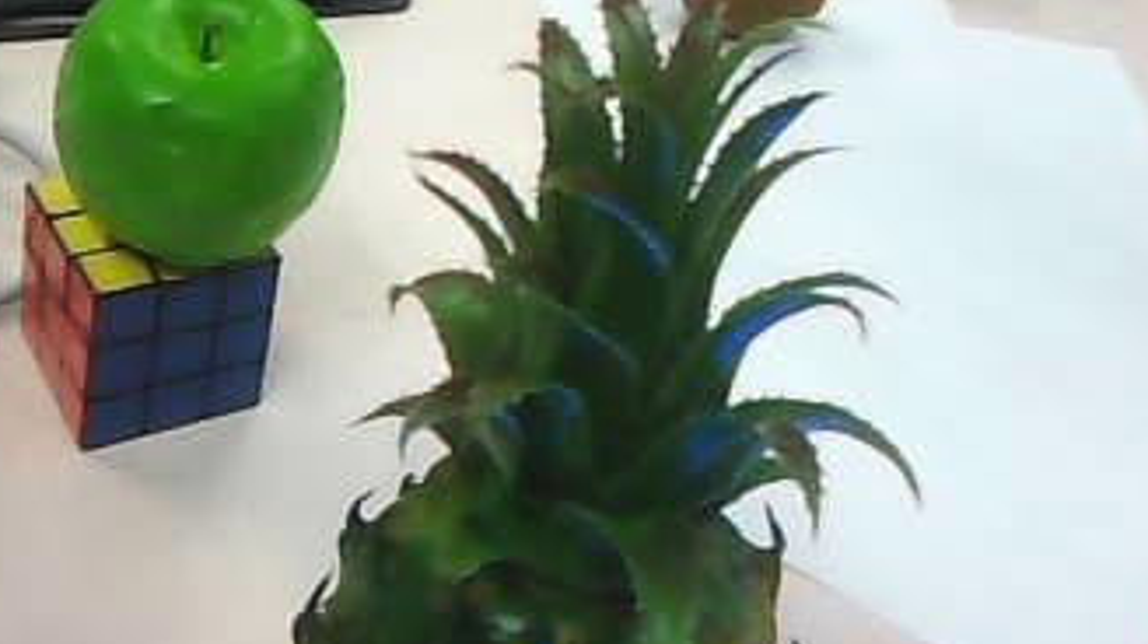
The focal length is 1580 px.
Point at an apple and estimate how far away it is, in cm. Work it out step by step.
Location: (197, 92)
Opposite edges: (57, 117), (341, 117)
Size in pixels = 341 - 57 = 284 px
True size ≈ 7.5 cm
Distance = focal length × true size / size in pixels = 1580 × 7.5 / 284 = 41.7 cm
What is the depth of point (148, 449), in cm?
46.2
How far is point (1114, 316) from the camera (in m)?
0.601
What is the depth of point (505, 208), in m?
0.275
